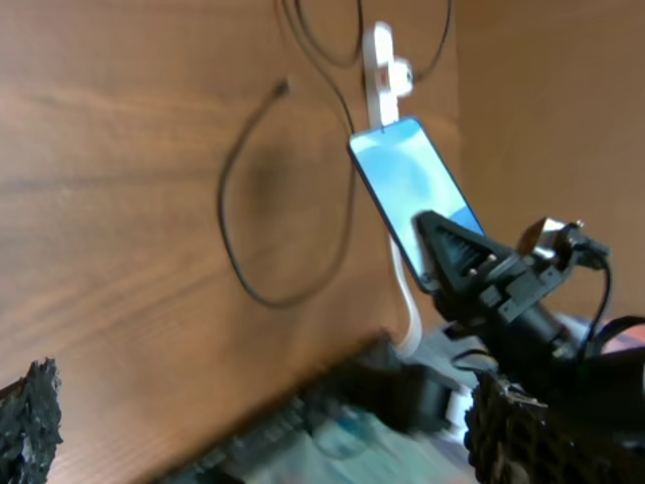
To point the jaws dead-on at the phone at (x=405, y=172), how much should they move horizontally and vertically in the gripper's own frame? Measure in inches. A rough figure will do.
right 5; down 2
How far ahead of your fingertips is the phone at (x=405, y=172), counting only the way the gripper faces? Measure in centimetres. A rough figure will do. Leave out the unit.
31
